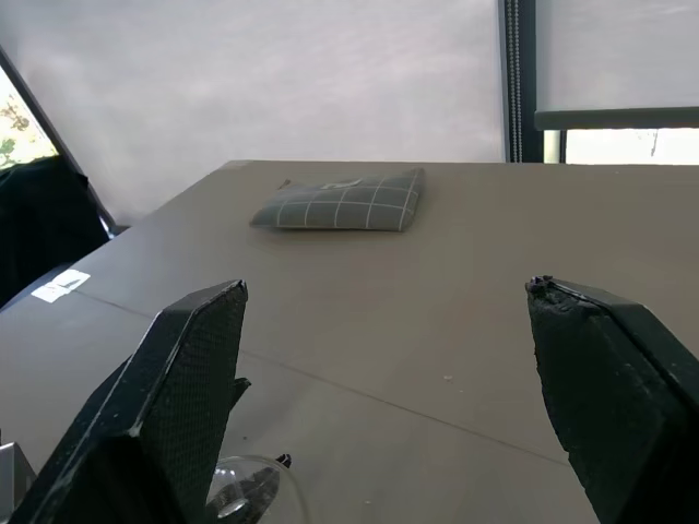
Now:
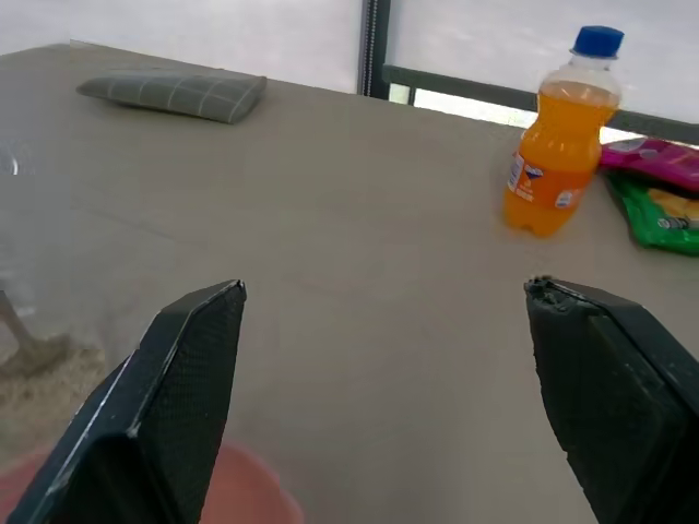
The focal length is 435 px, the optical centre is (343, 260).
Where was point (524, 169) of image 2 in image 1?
out of view
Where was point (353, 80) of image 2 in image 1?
[500, 135]
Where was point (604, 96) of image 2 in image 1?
out of view
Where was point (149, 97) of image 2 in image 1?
[314, 218]
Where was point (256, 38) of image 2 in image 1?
[388, 114]
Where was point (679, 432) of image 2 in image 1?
on the gripper
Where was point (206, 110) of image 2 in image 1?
[374, 221]
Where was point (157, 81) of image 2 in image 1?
[320, 200]
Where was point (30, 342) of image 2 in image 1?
out of view
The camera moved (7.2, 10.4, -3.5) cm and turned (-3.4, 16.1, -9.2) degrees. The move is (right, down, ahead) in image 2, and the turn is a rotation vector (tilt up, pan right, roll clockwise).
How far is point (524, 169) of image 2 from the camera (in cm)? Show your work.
Same point in image 1: out of view, so can't triangulate
Depth ≈ 34.7 cm
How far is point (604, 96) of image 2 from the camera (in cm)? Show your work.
Same point in image 1: out of view, so can't triangulate
Depth ≈ 30.2 cm
